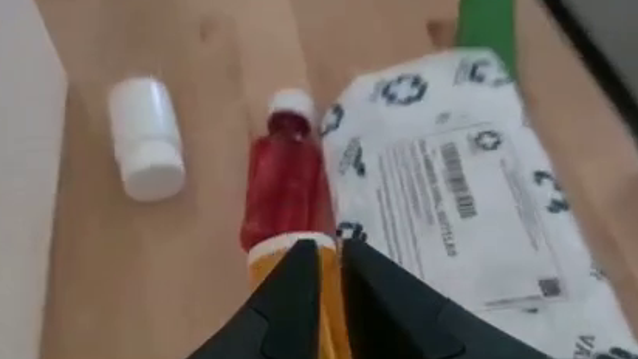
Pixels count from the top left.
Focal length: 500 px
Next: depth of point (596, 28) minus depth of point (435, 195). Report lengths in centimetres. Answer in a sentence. In this image, point (596, 28) is behind point (435, 195) by roughly 12.0 centimeters.
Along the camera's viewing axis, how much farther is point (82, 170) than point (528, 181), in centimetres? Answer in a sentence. The distance from the camera to point (82, 170) exceeds that to point (528, 181) by 7.1 centimeters.
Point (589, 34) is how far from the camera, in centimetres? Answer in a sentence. The estimated depth of point (589, 34) from the camera is 36.1 centimeters.
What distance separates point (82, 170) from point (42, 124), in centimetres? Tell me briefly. Straight-line distance, point (82, 170) to point (42, 124): 4.2 centimeters.
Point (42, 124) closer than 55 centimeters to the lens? Yes
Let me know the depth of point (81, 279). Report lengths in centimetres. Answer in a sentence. The camera's distance to point (81, 279) comes out to 27.1 centimeters.
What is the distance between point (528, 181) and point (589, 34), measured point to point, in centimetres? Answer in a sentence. Going straight from point (528, 181) to point (589, 34) covers 18.3 centimeters.
